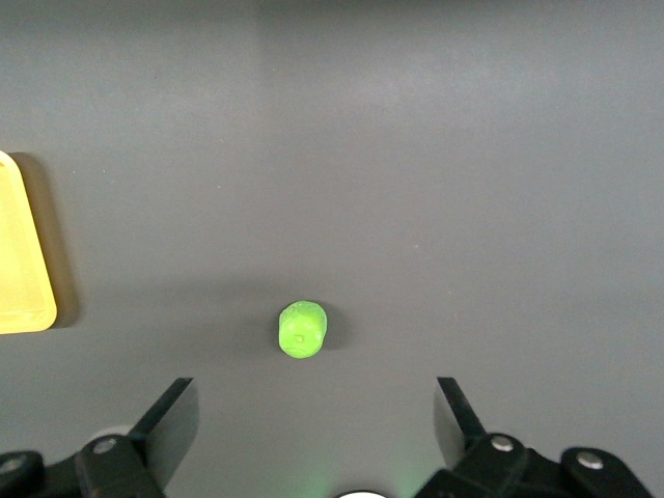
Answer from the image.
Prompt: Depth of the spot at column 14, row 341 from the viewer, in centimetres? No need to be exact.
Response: About 63 centimetres.

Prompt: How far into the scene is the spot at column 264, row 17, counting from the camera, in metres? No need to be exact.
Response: About 0.51 metres.

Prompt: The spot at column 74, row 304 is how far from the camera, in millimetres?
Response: About 610 millimetres.

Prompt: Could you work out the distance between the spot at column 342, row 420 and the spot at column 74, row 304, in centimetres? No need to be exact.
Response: About 46 centimetres.

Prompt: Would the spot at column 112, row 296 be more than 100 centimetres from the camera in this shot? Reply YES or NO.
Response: NO.

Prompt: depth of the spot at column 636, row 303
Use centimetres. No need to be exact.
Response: About 59 centimetres.

